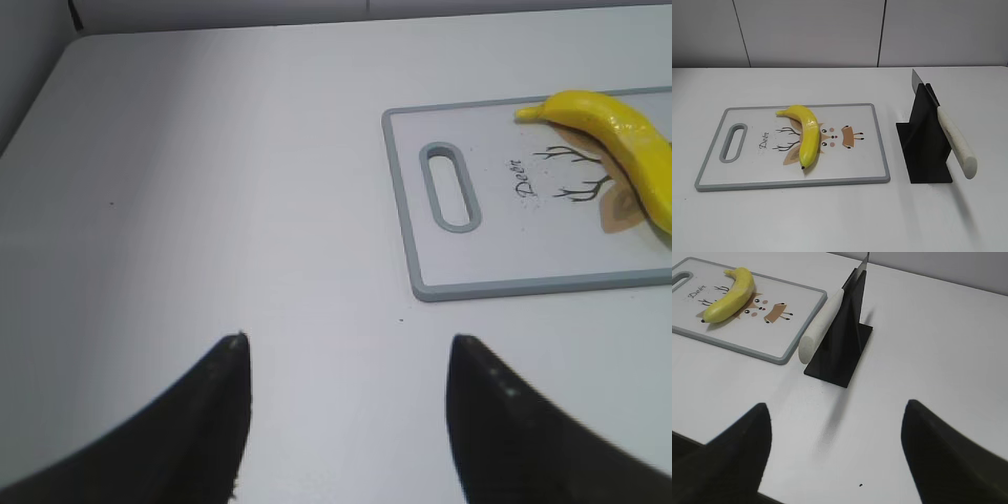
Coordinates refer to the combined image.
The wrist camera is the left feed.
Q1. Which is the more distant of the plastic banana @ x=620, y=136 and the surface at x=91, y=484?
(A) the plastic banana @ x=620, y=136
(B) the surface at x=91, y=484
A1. A

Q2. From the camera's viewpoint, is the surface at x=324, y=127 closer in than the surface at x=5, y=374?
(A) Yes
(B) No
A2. B

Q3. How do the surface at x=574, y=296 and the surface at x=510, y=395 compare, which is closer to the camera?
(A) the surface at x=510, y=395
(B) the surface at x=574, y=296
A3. A

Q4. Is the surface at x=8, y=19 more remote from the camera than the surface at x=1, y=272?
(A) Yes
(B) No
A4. A

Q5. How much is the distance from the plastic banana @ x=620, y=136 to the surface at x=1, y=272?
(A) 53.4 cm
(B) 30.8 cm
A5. A

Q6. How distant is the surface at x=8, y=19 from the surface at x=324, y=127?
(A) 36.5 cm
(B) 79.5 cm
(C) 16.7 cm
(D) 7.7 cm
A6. A

